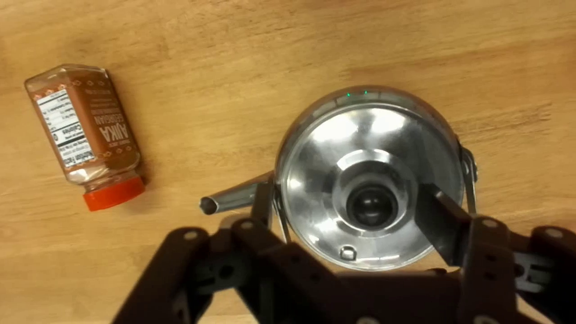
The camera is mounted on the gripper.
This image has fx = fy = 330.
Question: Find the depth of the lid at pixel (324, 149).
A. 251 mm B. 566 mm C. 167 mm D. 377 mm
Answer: C. 167 mm

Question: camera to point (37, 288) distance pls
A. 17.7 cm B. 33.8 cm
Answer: B. 33.8 cm

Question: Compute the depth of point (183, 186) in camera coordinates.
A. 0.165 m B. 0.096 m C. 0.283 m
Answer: C. 0.283 m

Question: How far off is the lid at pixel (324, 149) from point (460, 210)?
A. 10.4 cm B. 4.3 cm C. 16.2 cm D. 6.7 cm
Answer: D. 6.7 cm

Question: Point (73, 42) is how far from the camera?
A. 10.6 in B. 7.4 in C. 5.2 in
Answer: A. 10.6 in

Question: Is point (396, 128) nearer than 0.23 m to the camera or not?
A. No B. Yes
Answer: B. Yes

